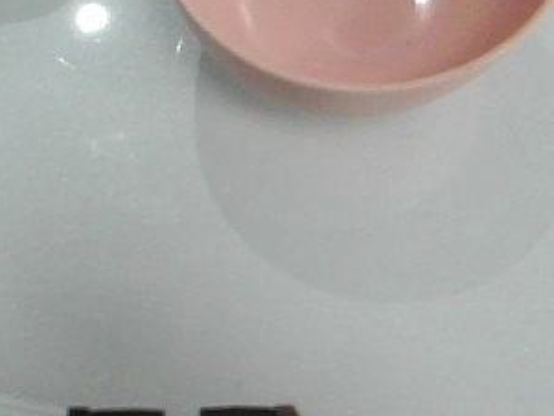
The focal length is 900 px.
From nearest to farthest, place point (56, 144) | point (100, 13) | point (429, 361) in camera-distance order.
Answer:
point (429, 361) < point (56, 144) < point (100, 13)

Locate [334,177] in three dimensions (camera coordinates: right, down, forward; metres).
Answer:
(0.020, -0.011, 0.331)

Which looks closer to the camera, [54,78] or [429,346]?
[429,346]

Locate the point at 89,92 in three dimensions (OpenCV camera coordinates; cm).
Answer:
(-7.1, -4.4, 33.9)

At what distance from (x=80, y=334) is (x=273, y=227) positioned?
0.077 meters

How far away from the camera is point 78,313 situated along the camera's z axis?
0.306 m

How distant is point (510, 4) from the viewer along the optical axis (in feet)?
1.077

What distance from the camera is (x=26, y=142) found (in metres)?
0.329

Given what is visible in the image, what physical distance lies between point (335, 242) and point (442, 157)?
0.051 m

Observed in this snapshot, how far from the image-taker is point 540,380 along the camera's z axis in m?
0.306

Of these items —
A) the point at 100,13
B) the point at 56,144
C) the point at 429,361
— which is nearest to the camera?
the point at 429,361

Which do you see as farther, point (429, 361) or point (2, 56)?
point (2, 56)

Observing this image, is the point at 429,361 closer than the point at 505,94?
Yes

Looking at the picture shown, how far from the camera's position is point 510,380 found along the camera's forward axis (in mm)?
306

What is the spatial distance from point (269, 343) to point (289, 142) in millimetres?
76

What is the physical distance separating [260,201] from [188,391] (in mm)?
73

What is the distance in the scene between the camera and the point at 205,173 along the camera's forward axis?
1.079 ft

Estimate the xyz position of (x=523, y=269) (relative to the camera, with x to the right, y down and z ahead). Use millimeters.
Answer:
(83, 21, 321)

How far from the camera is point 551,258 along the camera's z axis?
32.3 cm

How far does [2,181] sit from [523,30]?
0.182 metres

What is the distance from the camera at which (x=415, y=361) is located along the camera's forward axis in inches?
12.07

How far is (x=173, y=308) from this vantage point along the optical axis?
0.309 meters

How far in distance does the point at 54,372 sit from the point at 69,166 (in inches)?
3.02
